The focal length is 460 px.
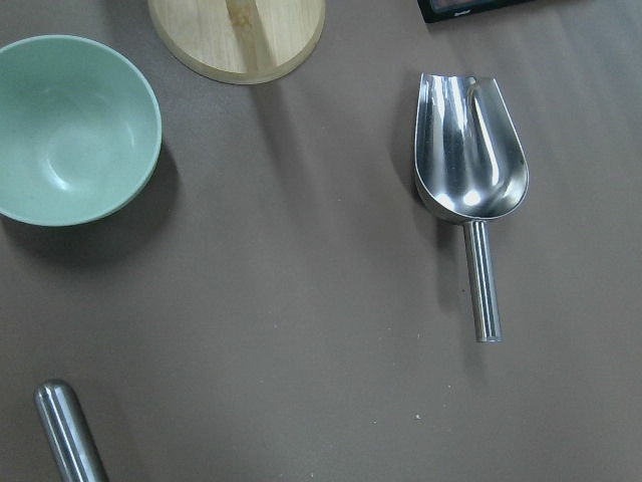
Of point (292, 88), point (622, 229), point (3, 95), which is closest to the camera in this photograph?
point (3, 95)

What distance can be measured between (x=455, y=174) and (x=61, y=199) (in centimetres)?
31.2

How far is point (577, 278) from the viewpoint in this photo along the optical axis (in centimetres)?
42.3

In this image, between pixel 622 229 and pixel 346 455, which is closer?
pixel 346 455

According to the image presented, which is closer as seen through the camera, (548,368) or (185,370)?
(185,370)

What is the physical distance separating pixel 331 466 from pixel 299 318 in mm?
119

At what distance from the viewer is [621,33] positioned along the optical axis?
1.523ft

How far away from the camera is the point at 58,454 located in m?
0.32

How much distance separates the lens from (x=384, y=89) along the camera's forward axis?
416 mm

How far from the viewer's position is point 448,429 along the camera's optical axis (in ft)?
1.27

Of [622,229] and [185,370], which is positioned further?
[622,229]

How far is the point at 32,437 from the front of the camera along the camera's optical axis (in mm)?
337

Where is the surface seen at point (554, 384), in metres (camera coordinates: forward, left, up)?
(0.407, -0.204, -0.127)

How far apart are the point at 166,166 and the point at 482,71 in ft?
0.98

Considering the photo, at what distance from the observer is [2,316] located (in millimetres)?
344

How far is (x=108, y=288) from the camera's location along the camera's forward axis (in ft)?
1.18

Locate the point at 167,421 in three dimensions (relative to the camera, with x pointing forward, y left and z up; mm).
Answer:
(353, 118, -138)

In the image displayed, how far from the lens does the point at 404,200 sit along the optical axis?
0.41 meters

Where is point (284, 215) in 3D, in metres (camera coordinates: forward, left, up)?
(0.387, 0.032, 0.020)

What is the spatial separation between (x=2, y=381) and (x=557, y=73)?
542 millimetres

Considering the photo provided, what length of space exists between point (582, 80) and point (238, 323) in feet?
1.30

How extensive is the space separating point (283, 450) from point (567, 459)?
24.7cm

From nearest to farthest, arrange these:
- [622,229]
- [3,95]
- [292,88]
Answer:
[3,95], [292,88], [622,229]
